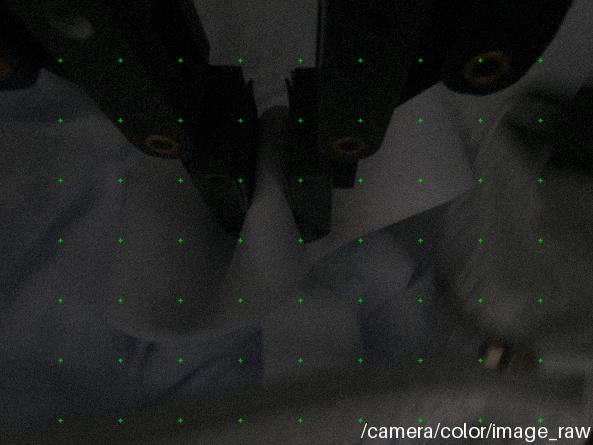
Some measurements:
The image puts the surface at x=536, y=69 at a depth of 13.5 centimeters.
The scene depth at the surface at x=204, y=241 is 9.5 centimeters.
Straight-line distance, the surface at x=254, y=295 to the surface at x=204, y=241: 1.8 centimeters.
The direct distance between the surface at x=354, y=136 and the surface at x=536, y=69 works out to 10.9 centimeters.
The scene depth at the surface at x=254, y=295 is 8.8 centimeters.
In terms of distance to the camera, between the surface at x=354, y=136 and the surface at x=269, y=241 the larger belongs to the surface at x=269, y=241.
